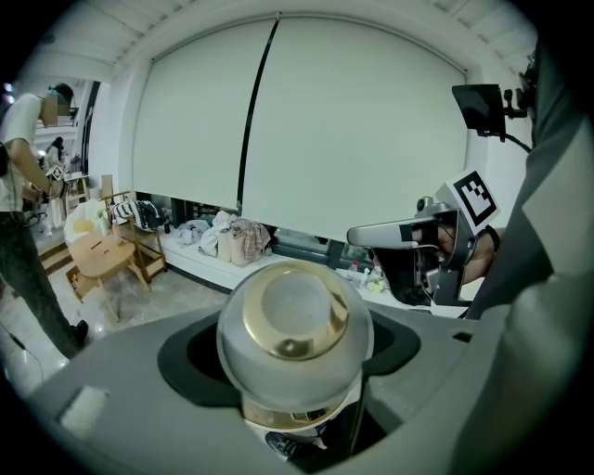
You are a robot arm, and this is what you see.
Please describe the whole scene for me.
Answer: A wide fisheye view shows a grey gripper in the foreground with a shiny gold and silvery object between its jaws. Behind it, large pale blinds cover the windows above a ledge piled with fabric, and a person stands at the left near wooden furniture. On the right, a hand is at another device that carries a black-and-white square marker.
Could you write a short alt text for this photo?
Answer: Fisheye view of a gripper holding a rounded silver and gold object in a bright room with large pale window blinds.
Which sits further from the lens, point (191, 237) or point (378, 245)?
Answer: point (191, 237)
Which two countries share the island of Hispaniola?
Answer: Haiti and the Dominican Republic share the island of Hispaniola.
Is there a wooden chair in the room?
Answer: Yes, on the left side.
